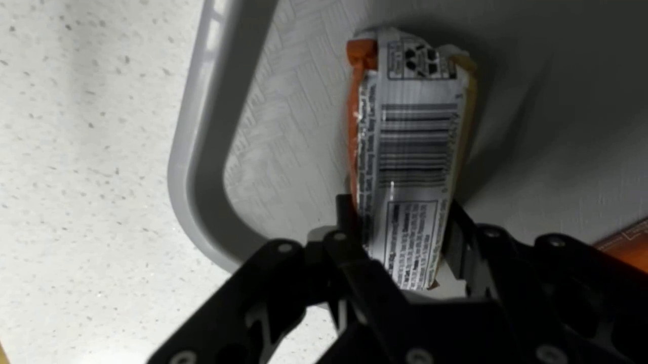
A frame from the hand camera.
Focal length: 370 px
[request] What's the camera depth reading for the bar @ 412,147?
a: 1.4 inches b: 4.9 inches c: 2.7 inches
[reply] b: 4.9 inches
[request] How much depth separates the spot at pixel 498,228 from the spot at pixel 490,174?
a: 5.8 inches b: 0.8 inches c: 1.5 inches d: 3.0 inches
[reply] c: 1.5 inches
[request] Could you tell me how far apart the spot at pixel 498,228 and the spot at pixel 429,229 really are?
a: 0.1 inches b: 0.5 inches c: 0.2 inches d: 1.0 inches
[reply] d: 1.0 inches
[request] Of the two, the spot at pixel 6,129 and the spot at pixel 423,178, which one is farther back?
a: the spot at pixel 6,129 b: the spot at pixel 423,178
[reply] a: the spot at pixel 6,129
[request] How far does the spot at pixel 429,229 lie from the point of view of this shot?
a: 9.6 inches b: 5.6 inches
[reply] b: 5.6 inches
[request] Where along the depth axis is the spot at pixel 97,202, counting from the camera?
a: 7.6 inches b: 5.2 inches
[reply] a: 7.6 inches
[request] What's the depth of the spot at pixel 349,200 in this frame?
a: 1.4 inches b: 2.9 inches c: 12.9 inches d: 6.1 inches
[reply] d: 6.1 inches
